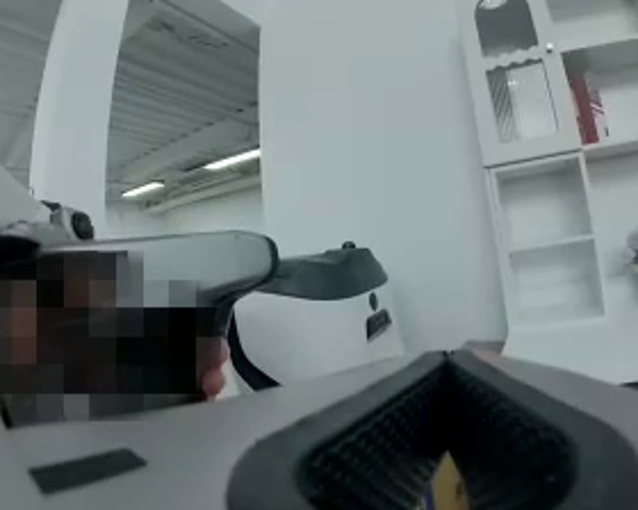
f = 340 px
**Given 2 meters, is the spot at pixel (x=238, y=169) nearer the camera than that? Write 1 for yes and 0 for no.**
0

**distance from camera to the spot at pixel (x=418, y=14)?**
1200 millimeters

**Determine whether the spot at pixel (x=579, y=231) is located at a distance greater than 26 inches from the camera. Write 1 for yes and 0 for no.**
1

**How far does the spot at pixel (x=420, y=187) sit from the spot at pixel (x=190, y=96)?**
2548 millimeters

